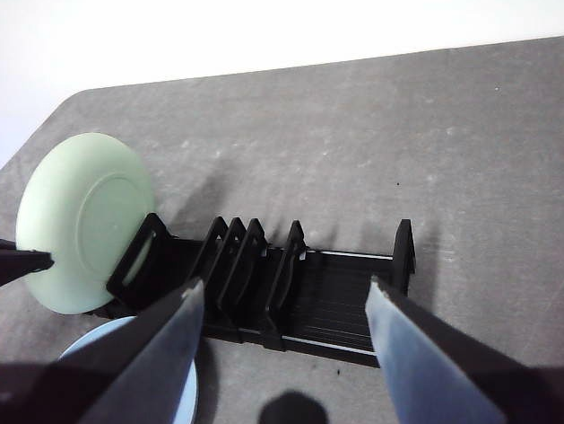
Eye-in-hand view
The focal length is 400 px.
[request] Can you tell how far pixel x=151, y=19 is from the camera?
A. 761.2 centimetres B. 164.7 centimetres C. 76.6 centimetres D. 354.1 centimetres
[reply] C
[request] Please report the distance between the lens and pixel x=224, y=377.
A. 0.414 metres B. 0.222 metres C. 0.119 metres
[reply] A
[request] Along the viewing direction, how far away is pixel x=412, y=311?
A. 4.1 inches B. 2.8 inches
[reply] A
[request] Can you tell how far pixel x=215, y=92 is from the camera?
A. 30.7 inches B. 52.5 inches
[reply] A
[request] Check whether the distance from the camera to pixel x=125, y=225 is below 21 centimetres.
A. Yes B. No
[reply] B
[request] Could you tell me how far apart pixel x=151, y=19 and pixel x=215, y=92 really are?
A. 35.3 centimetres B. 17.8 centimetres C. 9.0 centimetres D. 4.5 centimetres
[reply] B
